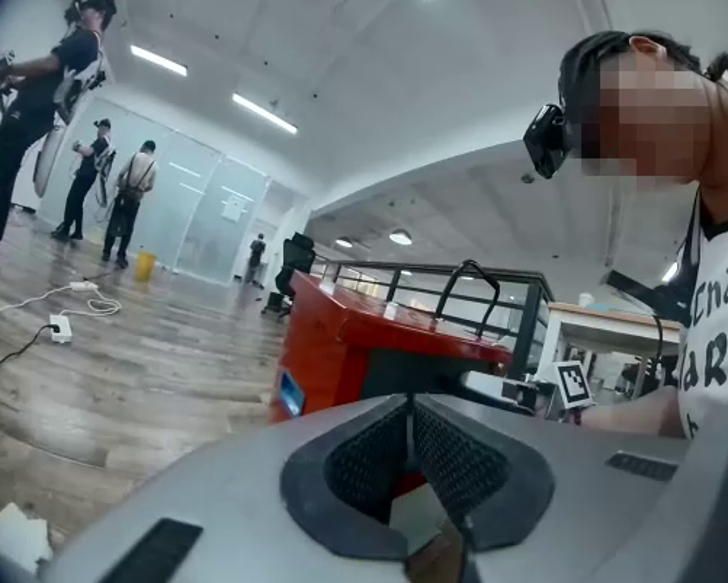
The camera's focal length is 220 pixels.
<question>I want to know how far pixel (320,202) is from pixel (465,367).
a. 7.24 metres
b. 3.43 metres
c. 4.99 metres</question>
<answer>c</answer>
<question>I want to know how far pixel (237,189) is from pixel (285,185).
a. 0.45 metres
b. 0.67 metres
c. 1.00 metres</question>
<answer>c</answer>
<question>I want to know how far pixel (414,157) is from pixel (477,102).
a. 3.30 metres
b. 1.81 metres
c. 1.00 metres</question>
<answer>c</answer>
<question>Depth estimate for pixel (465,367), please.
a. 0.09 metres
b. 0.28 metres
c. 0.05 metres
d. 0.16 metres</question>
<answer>b</answer>
